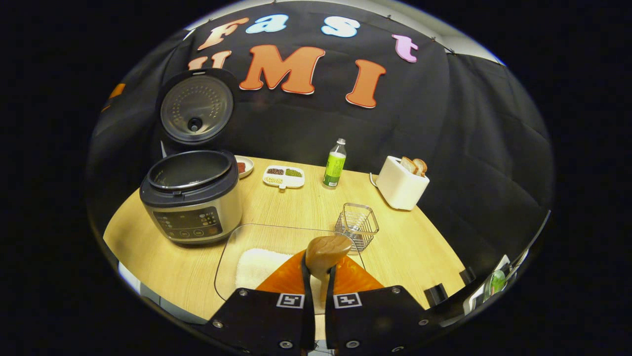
| closest between the spot at (299, 278) and the spot at (328, 196) | the spot at (299, 278) |
| the spot at (216, 204) distance to camera | 8.7 inches |
| true distance the spot at (328, 196) to the spot at (387, 84) | 27.0 inches |
| viewer distance to the spot at (235, 175) | 11.0 inches |
| depth at the spot at (310, 75) | 21.9 inches |
| lens-to-spot at (415, 131) distance | 27.9 inches |
| dist the spot at (299, 278) to the spot at (310, 75) | 30.5 inches |
